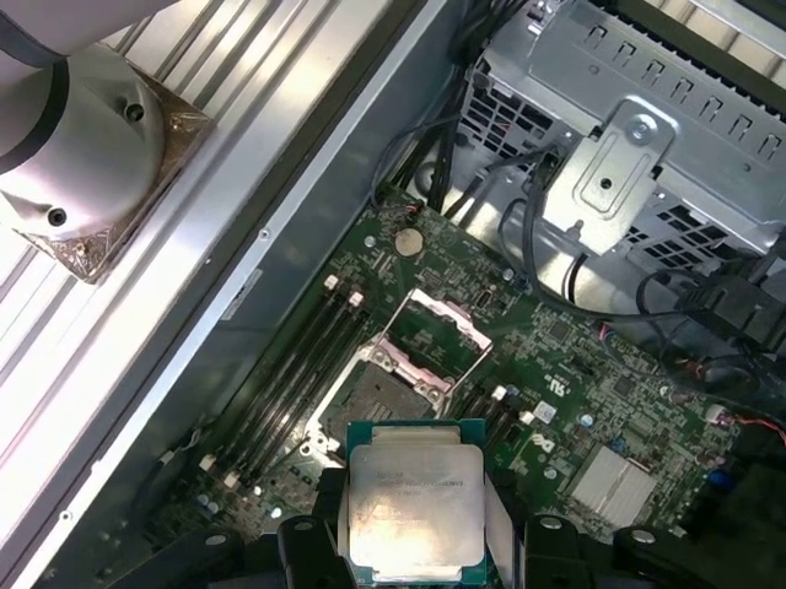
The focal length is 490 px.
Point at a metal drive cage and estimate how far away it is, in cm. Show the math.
Pixel: (626, 161)
Edges: (481, 59), (777, 236)
Size in the image = √((777 - 481)² + (236 - 59)²) = 345 px
Real size ≈ 19.1 cm
Distance = focal length × real size / size in the image = 490 × 19.1 / 345 = 27.1 cm
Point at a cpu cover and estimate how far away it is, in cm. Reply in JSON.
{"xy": [441, 335], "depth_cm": 34.3}
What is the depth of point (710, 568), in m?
0.10
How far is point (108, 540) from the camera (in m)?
0.27
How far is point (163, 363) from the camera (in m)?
0.20
